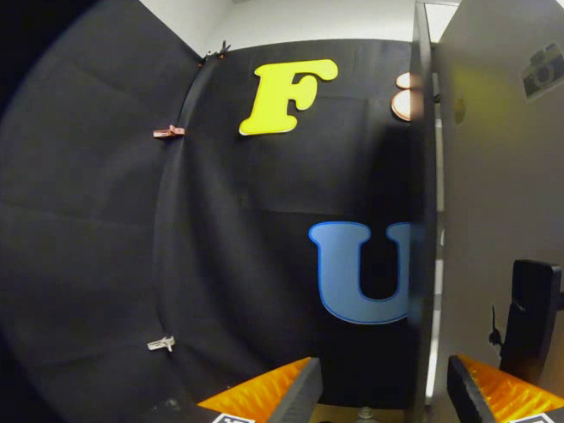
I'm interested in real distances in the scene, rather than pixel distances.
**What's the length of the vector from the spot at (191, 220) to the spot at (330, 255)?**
42.2 cm

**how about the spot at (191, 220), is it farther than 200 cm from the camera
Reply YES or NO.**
NO

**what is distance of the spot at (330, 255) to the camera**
69.7 cm

